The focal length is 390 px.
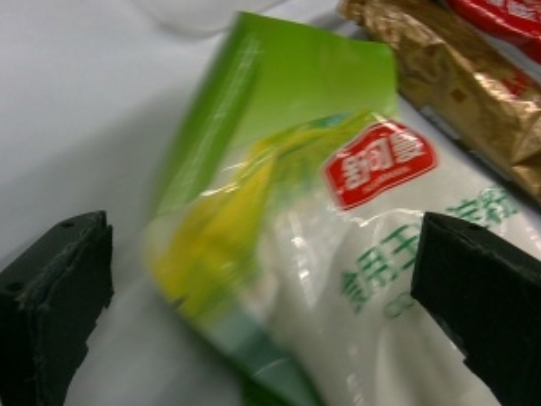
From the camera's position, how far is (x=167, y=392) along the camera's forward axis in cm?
9.9

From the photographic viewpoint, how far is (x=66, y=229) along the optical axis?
0.076 m

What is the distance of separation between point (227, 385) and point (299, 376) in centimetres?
2.0

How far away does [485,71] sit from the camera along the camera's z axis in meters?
0.194

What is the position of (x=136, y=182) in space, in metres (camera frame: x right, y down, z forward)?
(-0.043, -0.007, 0.123)

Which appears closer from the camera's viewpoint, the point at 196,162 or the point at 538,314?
the point at 538,314

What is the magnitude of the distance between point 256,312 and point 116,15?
0.132 meters

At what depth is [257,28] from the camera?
0.353 feet

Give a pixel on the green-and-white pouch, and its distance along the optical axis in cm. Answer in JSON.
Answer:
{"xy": [351, 263], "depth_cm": 9.5}

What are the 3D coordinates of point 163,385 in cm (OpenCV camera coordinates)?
(-2.8, 4.7, 9.9)

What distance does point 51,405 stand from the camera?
0.195 ft

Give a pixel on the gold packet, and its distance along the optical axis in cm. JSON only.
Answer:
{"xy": [496, 109], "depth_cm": 19.3}

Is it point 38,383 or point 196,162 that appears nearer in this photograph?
point 38,383

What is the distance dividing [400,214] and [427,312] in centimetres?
2.4

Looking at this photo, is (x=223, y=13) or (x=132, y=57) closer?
(x=132, y=57)

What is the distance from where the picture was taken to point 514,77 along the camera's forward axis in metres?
0.201

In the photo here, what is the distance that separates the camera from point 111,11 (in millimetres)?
154

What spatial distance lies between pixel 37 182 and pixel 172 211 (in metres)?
0.049

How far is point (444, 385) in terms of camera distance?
0.292 ft
